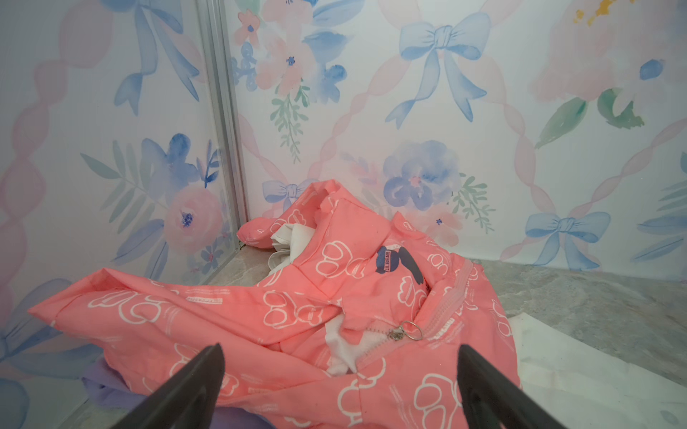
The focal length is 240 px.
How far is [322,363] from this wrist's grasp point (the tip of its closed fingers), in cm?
11.5

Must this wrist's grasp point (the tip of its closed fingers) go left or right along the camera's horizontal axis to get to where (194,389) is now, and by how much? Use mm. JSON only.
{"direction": "left", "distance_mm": 45}

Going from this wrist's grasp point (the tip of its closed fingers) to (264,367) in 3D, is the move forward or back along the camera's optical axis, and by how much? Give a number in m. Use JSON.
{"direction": "forward", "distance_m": 0.087}

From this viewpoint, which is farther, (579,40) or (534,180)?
(534,180)

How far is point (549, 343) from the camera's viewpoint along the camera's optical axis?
0.312 m

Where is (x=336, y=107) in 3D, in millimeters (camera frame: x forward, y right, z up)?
(469, -4, 207)

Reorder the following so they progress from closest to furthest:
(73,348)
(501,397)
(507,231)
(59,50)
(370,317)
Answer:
(501,397) < (370,317) < (59,50) < (73,348) < (507,231)

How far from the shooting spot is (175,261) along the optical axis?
0.415 m

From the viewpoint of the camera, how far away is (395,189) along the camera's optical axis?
0.507 meters

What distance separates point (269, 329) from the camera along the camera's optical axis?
0.232 m

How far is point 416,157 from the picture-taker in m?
0.478

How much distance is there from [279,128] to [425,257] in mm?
370

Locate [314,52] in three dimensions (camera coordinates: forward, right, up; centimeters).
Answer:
(44.0, -4.3, 28.8)

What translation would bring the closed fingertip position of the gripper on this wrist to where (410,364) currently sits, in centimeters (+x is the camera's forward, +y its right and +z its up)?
(9.2, 5.7, -5.4)

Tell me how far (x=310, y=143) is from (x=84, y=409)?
476 mm

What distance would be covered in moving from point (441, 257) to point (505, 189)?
22.3 centimetres

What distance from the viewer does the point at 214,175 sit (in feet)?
1.622

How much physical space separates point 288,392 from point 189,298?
0.160 meters

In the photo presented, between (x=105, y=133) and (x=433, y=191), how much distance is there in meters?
0.525

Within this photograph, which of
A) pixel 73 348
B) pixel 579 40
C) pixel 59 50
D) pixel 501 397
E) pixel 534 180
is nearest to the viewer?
pixel 501 397

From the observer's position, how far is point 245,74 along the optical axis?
47.2 cm

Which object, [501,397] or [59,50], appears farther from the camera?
[59,50]

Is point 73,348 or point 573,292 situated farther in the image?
point 573,292

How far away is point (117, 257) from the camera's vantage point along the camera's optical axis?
1.041 ft

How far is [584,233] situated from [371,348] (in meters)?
0.549

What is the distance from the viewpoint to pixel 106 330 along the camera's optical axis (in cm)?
20.0

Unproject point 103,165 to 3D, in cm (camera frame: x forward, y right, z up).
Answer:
(29.1, -28.5, 6.2)
